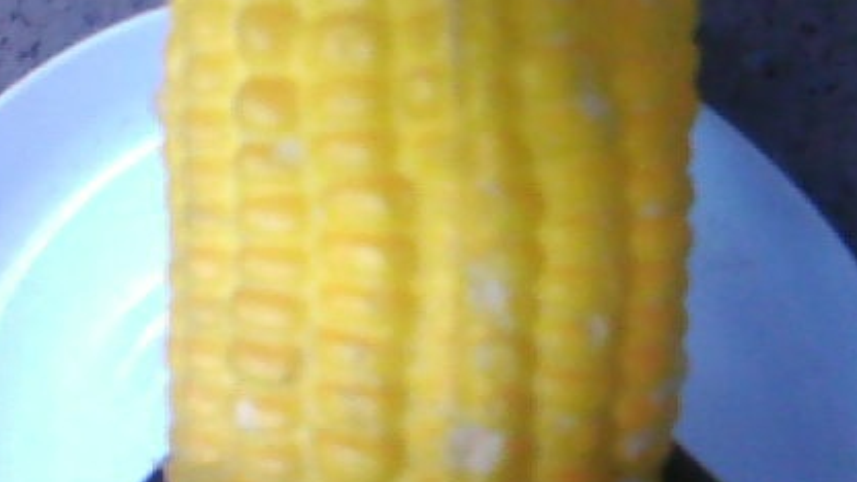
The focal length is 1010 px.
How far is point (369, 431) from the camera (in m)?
0.077
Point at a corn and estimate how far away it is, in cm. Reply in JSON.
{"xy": [431, 101], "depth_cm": 7.8}
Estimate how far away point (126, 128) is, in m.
0.168
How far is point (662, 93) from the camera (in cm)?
8.5
